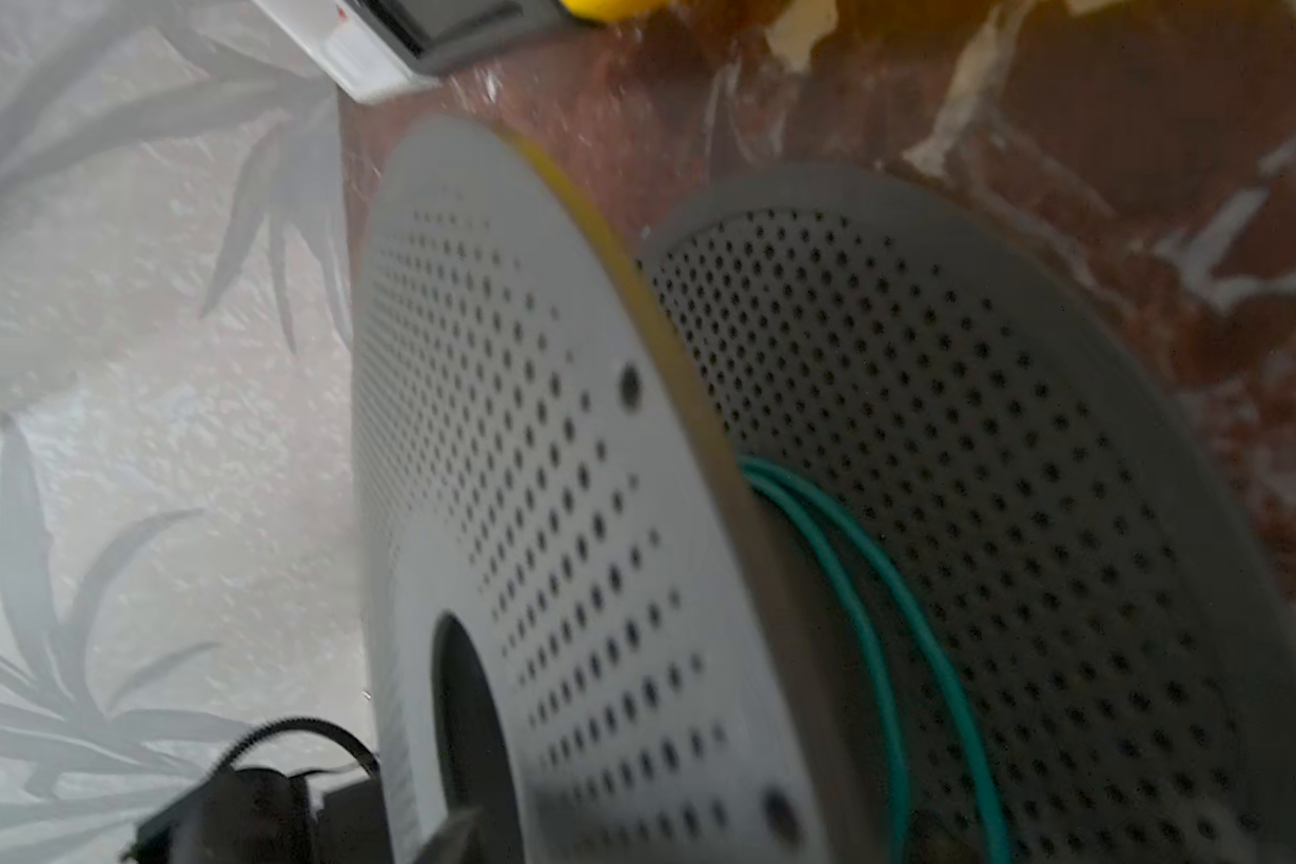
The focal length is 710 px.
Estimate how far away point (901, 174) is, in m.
0.113
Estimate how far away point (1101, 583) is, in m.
0.089
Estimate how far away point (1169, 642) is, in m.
0.083
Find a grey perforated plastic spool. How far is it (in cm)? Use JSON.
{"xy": [908, 366], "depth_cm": 11.1}
